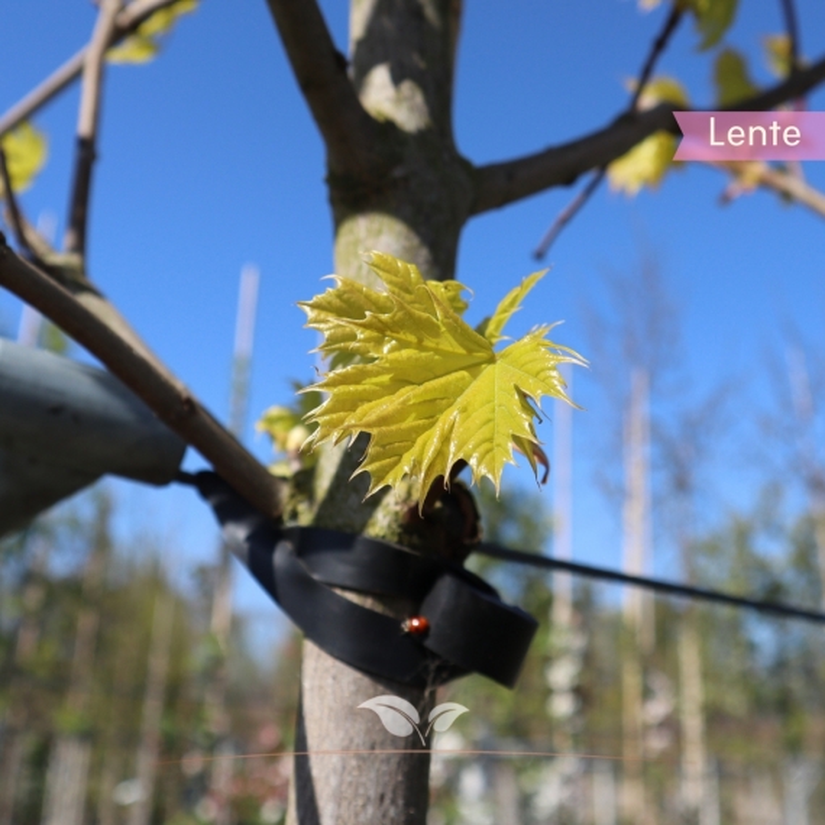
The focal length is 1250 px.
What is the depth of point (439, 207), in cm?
39.3
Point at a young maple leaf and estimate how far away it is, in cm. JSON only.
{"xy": [430, 377], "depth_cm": 28.9}
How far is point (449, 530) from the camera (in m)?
0.349
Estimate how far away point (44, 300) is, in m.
0.307
